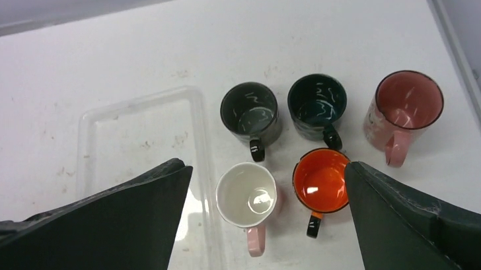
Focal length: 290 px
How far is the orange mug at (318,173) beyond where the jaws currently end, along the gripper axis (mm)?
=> 166 mm
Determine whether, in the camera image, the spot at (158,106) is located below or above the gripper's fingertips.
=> above
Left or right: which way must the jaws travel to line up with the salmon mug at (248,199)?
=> left
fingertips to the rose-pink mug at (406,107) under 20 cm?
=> no
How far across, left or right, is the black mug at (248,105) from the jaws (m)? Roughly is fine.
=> 0.04 m left
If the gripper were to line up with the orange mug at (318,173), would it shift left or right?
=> right
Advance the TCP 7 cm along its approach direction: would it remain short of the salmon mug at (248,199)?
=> yes
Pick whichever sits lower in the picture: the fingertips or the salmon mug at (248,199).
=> the salmon mug at (248,199)
